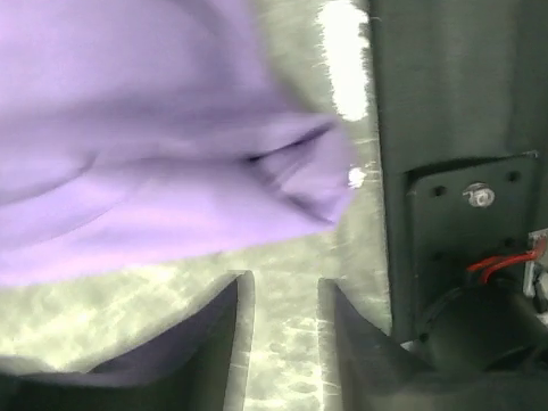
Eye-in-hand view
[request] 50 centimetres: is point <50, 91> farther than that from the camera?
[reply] no
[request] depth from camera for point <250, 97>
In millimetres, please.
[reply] 210 millimetres
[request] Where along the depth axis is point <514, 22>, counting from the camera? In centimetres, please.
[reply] 19.6 centimetres
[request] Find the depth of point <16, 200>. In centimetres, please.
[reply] 22.4 centimetres
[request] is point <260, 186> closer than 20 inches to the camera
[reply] yes
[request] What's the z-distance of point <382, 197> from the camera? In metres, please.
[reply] 0.235 metres
